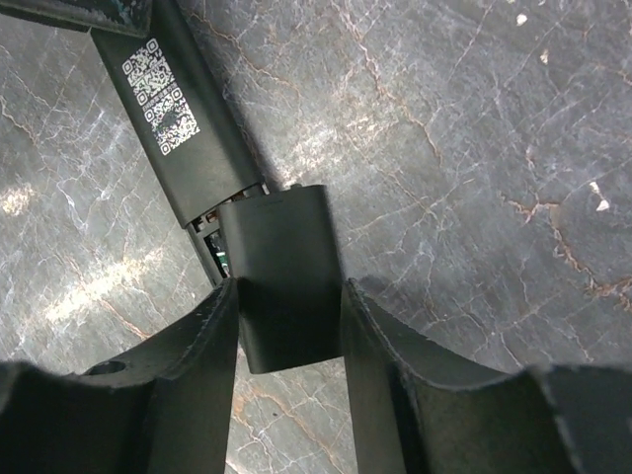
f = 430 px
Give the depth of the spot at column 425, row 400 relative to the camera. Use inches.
2.0 inches.
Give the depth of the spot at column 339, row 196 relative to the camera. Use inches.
6.1 inches.
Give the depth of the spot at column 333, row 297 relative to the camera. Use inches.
6.1 inches.
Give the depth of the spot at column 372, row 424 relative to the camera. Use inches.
3.3 inches.
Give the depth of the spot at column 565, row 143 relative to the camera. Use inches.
5.1 inches.
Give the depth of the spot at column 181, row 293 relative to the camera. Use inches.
7.2 inches.
